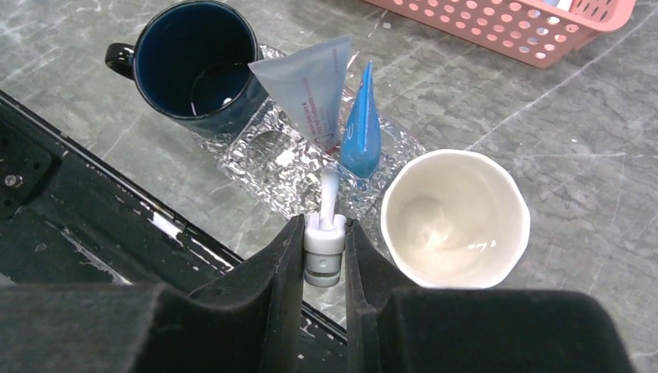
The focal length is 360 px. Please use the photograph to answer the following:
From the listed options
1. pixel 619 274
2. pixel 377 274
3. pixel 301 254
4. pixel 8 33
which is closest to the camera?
pixel 377 274

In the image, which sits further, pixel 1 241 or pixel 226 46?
pixel 1 241

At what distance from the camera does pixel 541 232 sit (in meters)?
0.310

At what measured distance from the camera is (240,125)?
0.921 feet

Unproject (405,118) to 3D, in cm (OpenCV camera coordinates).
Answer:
(7.0, -6.3, 33.0)

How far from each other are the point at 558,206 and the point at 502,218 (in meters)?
0.134

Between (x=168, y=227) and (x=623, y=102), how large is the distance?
430 millimetres

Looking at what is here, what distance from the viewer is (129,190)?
1.097ft

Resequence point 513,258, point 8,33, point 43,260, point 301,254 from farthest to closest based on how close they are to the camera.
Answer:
point 8,33 > point 43,260 > point 513,258 > point 301,254

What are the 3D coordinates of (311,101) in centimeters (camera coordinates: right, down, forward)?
(-1.0, -5.0, 21.1)

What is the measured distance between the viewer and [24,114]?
34.9 centimetres

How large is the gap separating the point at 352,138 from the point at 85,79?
30.7 cm

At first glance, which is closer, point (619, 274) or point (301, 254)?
point (301, 254)

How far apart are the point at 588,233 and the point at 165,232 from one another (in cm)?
37.3

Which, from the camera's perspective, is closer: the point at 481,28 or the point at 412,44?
the point at 481,28

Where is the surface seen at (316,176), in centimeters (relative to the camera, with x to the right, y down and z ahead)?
(-0.8, -0.7, 24.5)

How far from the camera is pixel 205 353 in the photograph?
0.044m

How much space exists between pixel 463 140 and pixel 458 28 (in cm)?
10.1

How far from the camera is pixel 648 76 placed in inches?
12.69

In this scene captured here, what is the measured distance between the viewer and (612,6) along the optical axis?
0.829ft

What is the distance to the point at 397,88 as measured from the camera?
0.334 m

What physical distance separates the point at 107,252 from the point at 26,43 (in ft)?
0.747

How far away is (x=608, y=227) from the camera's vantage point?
1.008ft
